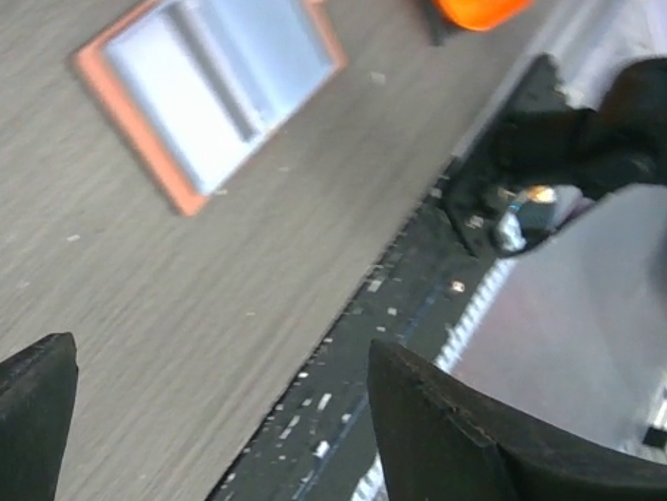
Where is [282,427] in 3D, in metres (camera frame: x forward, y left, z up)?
(0.413, 0.034, -0.118)

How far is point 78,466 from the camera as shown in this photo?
1.021ft

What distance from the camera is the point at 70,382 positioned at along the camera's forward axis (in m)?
0.14

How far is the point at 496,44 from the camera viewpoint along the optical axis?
562 mm

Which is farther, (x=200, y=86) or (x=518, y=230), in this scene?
(x=518, y=230)

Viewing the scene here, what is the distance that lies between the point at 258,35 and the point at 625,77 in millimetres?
274

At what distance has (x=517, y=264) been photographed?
0.60 meters

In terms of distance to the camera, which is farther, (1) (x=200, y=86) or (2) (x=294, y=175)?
(2) (x=294, y=175)

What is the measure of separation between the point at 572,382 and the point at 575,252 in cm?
13.6

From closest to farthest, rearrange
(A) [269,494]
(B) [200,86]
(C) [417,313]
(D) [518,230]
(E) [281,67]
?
(B) [200,86] < (E) [281,67] < (A) [269,494] < (C) [417,313] < (D) [518,230]

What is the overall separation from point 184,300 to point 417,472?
0.26m

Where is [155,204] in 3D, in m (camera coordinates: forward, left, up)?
(0.336, 0.099, 0.025)

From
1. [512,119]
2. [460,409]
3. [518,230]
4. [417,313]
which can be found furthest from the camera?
[518,230]

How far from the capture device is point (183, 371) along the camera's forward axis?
355mm

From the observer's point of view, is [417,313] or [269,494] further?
[417,313]

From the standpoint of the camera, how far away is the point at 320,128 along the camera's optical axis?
1.383ft

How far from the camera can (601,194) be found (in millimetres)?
506

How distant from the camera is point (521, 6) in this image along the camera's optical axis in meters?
0.53

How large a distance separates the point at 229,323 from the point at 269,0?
0.19m

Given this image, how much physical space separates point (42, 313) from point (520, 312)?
0.45 meters

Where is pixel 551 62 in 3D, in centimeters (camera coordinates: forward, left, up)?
(61.0, -19.4, 17.0)

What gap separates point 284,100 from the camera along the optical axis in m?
0.38

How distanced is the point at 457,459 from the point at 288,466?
13.70 inches
